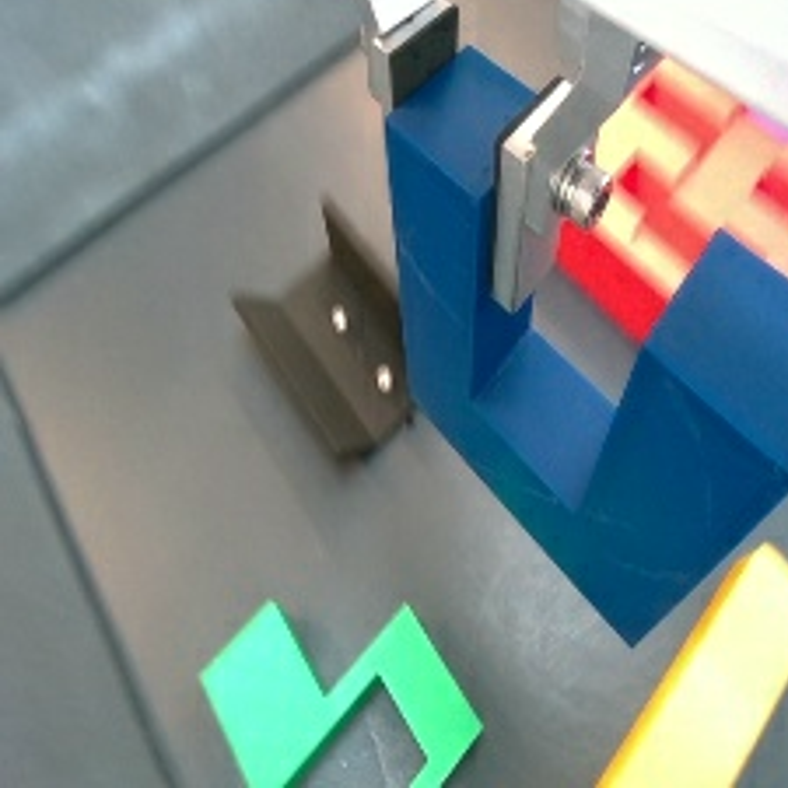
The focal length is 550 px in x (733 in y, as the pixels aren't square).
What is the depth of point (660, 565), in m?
0.14
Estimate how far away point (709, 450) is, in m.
0.10
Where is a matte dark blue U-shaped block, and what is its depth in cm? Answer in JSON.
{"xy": [723, 411], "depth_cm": 9.3}
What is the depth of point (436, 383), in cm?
18.6
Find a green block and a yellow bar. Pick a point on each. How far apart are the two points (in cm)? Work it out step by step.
Green block: pixel (264, 691), depth ≈ 28.1 cm
Yellow bar: pixel (712, 709), depth ≈ 26.8 cm
Offset across the image ≈ 22.6 cm
Depth offset = 28.1 - 26.8 = 1.3 cm
Straight-line distance = sqrt(offset across the image^2 + depth offset^2) = sqrt(22.6^2 + 1.3^2) = 22.6 cm
